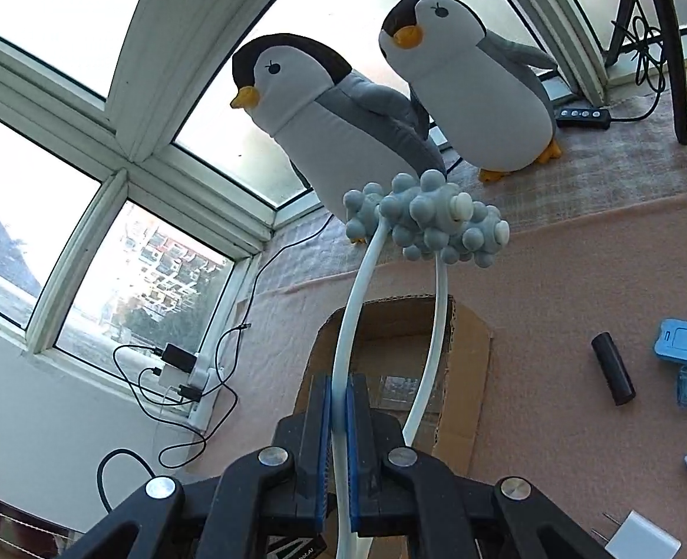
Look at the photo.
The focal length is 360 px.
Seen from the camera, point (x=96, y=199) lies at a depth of 619 mm.
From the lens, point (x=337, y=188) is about 448 mm away.
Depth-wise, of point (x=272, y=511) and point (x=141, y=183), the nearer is point (x=272, y=511).
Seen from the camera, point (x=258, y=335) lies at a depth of 639 mm.
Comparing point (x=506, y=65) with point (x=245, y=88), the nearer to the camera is point (x=506, y=65).
